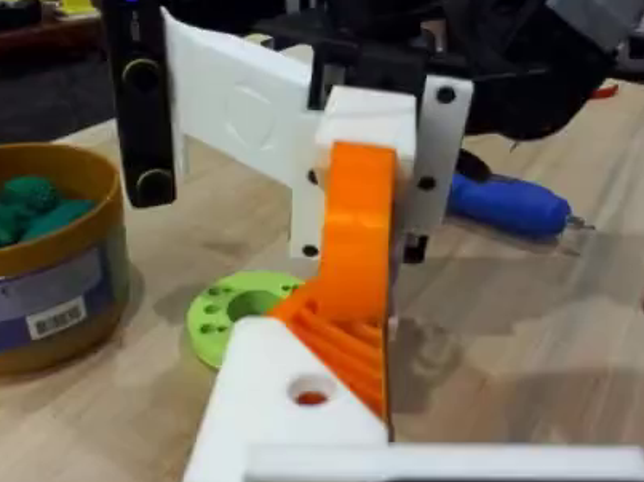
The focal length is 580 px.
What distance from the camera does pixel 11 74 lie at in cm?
333.8

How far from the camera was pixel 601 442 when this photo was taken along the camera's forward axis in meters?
0.328

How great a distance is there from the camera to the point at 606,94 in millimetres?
803

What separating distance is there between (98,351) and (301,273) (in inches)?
5.99

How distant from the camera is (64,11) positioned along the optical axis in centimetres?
151.4

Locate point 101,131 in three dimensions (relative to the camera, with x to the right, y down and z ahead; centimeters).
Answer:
(-24.6, -12.4, 68.6)

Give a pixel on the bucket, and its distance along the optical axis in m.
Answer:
[7,289], 0.333 m

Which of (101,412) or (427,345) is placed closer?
(101,412)

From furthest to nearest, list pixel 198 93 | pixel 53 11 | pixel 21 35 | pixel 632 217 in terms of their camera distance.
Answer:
1. pixel 53 11
2. pixel 21 35
3. pixel 632 217
4. pixel 198 93

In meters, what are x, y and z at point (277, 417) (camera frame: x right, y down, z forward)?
(-0.008, 0.032, 0.107)

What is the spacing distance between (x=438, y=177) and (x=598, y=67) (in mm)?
121

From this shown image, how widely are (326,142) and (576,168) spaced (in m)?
0.523

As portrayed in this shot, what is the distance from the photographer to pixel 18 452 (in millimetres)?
334

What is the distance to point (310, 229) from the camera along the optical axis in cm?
25.1

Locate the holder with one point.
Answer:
[213,324]

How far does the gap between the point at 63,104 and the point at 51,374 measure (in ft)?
9.666

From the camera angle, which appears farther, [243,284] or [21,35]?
[21,35]

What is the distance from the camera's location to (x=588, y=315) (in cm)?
41.9

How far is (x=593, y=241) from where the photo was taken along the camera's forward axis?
19.66 inches
